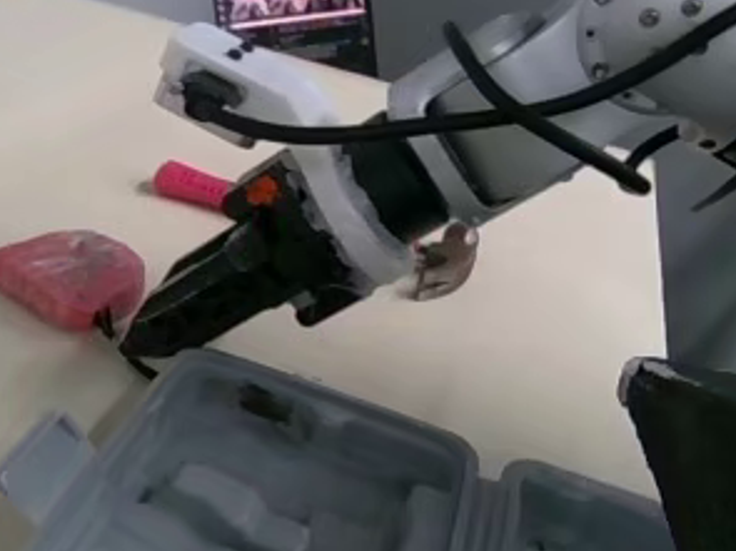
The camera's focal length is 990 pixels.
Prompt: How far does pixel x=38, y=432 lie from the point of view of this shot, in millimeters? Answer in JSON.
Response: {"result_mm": 285}

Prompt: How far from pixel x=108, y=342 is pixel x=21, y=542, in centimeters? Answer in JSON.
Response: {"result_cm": 11.8}

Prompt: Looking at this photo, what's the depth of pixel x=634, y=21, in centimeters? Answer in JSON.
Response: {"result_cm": 31.5}

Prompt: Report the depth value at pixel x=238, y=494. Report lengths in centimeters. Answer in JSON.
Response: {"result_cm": 30.3}

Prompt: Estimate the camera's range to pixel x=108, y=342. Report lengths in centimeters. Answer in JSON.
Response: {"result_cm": 38.1}

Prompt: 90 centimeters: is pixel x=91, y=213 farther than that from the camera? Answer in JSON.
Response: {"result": false}

